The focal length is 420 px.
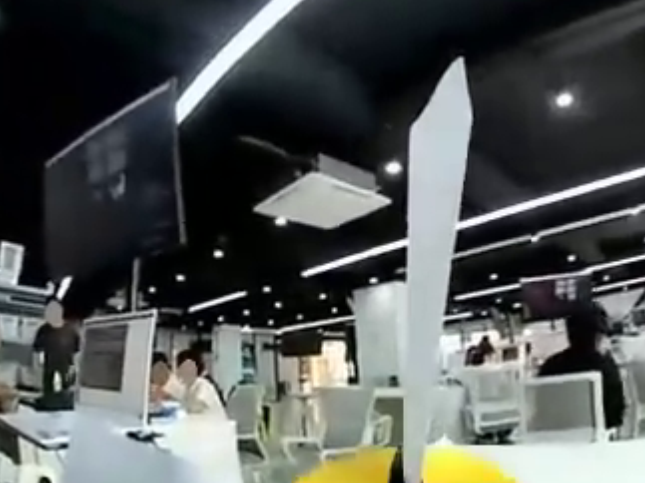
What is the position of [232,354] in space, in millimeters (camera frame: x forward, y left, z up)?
(6125, 1401, -1672)

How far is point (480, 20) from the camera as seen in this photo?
2.176m

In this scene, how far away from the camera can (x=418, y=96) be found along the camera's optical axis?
2919 mm

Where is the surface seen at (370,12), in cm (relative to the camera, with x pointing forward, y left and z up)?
(221.4, -22.7, 135.1)

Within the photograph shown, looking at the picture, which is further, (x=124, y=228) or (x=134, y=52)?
(x=134, y=52)

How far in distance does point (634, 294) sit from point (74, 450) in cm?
697.8

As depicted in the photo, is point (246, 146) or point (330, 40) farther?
point (246, 146)

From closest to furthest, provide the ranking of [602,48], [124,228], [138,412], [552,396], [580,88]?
[138,412] → [124,228] → [552,396] → [602,48] → [580,88]

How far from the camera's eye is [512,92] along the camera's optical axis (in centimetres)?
276.7

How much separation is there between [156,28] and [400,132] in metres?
2.070

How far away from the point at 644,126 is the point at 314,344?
14.797ft

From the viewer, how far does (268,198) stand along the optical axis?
3739 millimetres

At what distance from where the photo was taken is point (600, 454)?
0.712m

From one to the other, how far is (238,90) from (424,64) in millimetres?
1321

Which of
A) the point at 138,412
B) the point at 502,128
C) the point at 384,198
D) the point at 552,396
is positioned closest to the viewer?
the point at 138,412

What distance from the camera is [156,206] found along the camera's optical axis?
0.821 metres

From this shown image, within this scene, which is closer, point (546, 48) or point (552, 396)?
point (552, 396)

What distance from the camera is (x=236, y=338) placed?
6.243m

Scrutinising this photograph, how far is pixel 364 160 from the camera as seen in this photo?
3.729 metres

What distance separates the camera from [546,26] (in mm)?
2119

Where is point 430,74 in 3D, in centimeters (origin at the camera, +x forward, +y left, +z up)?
(268.8, -70.7, 116.7)

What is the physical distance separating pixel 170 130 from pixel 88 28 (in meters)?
2.140

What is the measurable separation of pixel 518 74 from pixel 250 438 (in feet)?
10.325
